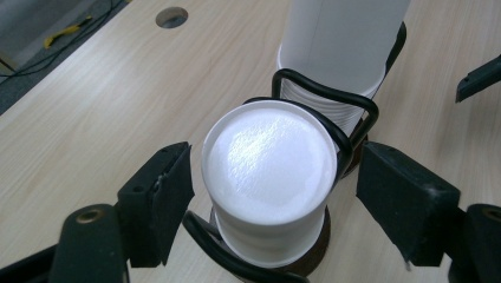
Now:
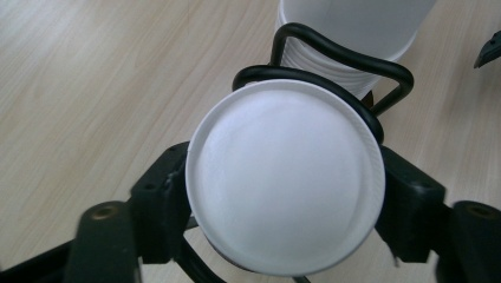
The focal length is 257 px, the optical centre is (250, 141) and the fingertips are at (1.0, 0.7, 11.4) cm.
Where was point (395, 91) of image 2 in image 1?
[367, 119]
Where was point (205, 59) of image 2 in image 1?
[221, 101]
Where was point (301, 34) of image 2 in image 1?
[291, 76]
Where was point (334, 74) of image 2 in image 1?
[320, 106]
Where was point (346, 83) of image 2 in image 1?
[331, 113]
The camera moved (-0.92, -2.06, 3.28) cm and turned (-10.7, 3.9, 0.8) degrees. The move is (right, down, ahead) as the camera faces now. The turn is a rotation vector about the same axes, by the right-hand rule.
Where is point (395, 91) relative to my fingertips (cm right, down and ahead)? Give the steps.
In image 1: (367, 119)
Lens distortion: small
With the camera's turn undone = (367, 119) rotated by (10.7, -3.9, -0.8) degrees = (349, 69)
Parallax in x = 349 - 395 = -46 px
Pixels from centre = 349 - 250 = 99 px
Depth = (focal length * move right - pixels from centre * move ahead) / parallax = (257 * (-0.92) - 99 * 3.28) / (-46) = (-236.44 - 324.72) / (-46) = -561.16 / (-46) = 12.2 cm
Right of the camera = (x - centre x) * depth / focal length = (395 - 250) * 12.2 / 257 = 6.9 cm
Down from the camera = (y - centre y) * depth / focal length = (91 - 141) * 12.2 / 257 = -2.4 cm
From the fingertips = (right, down, depth) - fingertips = (6.9, -2.4, 12.2) - (1.0, 0.7, 11.4) = (5.9, -3.1, 0.8) cm
Is that point where the fingertips would close? no
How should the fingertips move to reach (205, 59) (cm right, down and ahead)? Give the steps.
In image 1: (221, 101)
Lens distortion: small
With the camera's turn undone = (221, 101) rotated by (10.7, -3.9, -0.8) degrees = (200, 50)
Parallax in y = 50 - 59 = -9 px, too small to triangulate
Depth: about 25.3 cm
Right of the camera = (x - centre x) * depth / focal length = (205 - 250) * 25.3 / 257 = -4.4 cm
Down from the camera = (y - centre y) * depth / focal length = (59 - 141) * 25.3 / 257 = -8.1 cm
From the fingertips = (right, down, depth) - fingertips = (-4.4, -8.1, 25.3) - (1.0, 0.7, 11.4) = (-5.4, -8.8, 13.9) cm
Is that point where the fingertips would close? no
